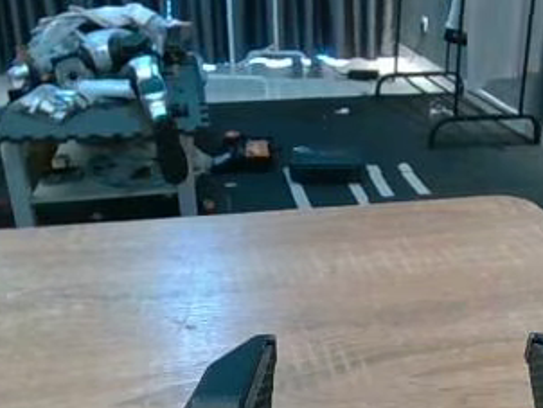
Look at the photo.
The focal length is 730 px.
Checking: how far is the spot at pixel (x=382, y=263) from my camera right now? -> About 16.9 in
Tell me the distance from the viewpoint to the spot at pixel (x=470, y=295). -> About 15.3 in
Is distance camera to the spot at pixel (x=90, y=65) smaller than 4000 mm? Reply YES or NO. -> YES
